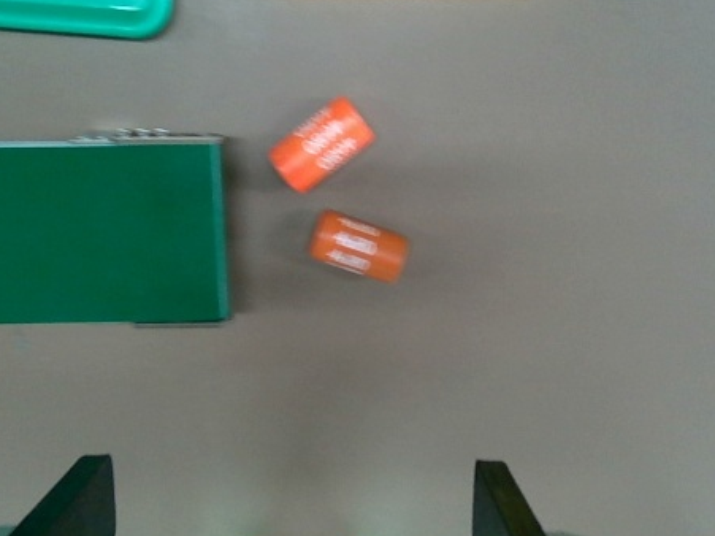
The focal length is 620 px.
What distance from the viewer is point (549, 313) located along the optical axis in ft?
2.01

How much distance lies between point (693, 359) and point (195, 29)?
58.1 cm

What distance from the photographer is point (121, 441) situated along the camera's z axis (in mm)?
628

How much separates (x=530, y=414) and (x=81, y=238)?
1.540ft

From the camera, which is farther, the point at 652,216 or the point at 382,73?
the point at 652,216

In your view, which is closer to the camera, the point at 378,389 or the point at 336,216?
the point at 336,216

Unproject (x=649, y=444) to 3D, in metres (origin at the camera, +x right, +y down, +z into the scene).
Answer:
(0.315, 0.191, 0.674)

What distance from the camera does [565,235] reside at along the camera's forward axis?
0.59m

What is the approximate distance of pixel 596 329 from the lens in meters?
0.62

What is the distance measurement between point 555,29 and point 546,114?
7.2 centimetres

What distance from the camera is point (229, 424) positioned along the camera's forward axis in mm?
629

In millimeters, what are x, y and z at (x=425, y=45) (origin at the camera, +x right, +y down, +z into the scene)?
(58, -190, 520)

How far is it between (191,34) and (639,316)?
50.1 centimetres

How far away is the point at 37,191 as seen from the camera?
18.50 inches

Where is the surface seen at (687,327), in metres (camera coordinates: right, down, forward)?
(0.333, 0.060, 0.628)

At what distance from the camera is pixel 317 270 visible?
581 mm

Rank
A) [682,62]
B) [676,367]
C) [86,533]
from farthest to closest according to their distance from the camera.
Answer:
[676,367] > [682,62] > [86,533]

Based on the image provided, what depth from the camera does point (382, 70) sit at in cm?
52.5

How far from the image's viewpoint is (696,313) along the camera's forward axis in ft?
2.05

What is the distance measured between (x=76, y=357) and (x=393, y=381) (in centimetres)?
31.4

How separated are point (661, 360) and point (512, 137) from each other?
28.9 centimetres

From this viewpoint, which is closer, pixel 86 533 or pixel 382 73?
pixel 86 533

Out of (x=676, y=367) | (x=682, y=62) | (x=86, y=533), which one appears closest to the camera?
(x=86, y=533)
